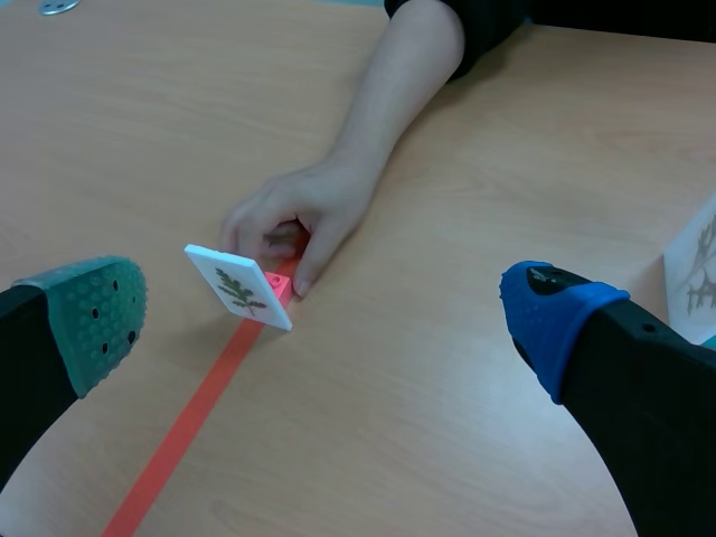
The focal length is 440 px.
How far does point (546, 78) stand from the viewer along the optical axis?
1.625 ft

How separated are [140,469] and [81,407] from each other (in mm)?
77

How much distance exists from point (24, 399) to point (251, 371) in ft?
0.884

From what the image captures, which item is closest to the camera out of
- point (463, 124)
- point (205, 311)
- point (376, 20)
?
point (205, 311)

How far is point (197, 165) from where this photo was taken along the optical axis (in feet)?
1.578

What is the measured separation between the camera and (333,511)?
0.928 feet

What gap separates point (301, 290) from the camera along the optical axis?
0.368m

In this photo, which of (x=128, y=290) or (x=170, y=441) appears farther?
(x=170, y=441)

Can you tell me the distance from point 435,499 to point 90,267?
10.35 inches

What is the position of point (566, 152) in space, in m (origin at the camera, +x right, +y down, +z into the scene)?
(0.200, -0.113, 0.431)

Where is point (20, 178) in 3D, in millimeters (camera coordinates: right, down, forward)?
(-403, -103, 506)

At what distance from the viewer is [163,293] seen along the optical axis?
0.391 metres

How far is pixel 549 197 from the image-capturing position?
403 mm

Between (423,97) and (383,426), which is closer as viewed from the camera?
(383,426)

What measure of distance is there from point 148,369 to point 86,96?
439mm

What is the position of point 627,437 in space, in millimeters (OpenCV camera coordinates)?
(46, 30, 75)

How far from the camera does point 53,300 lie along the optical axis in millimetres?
84

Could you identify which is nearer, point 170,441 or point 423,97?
point 170,441

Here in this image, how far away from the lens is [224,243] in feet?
1.180

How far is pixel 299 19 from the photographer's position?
62.6 centimetres

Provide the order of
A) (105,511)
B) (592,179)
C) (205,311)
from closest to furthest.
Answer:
(105,511) → (205,311) → (592,179)

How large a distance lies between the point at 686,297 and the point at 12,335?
1.202ft

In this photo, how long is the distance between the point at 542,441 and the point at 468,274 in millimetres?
138
